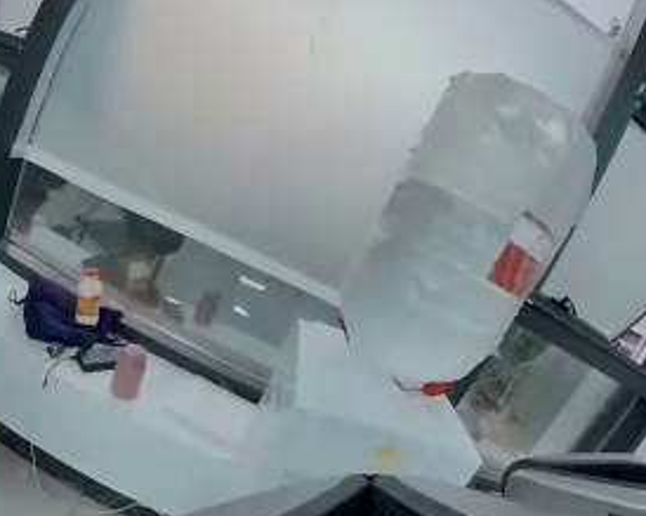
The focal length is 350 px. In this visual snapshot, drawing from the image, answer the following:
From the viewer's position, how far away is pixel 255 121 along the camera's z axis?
101.6 centimetres

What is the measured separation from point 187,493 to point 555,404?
54.08 inches

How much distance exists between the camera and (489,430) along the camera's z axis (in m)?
1.215

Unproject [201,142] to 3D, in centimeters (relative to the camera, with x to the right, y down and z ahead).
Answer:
(-36.0, -34.3, 103.6)

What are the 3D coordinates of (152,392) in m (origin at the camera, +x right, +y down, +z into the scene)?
(-0.479, 0.357, 0.907)

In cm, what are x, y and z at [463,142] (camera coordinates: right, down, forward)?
(16.8, -14.6, 41.0)

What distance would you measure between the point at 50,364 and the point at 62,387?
0.248 ft

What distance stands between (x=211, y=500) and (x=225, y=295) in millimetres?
607

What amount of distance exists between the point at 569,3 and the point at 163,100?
4.289 ft

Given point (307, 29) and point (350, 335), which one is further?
point (307, 29)

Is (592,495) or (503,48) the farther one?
(503,48)

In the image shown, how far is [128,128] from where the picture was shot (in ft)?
3.411

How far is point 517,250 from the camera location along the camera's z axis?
394 mm

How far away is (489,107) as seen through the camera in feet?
1.319

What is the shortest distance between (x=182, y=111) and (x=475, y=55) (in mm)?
874

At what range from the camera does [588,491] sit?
112mm

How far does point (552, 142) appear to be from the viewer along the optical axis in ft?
1.249

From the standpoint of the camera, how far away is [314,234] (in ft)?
3.469

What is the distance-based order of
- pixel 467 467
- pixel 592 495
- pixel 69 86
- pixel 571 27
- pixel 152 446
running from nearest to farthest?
pixel 592 495 → pixel 467 467 → pixel 152 446 → pixel 571 27 → pixel 69 86

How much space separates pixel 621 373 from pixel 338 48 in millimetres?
1462

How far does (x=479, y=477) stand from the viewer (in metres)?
1.077

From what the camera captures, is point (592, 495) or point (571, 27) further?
point (571, 27)

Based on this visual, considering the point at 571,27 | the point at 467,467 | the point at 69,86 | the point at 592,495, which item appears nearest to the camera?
the point at 592,495
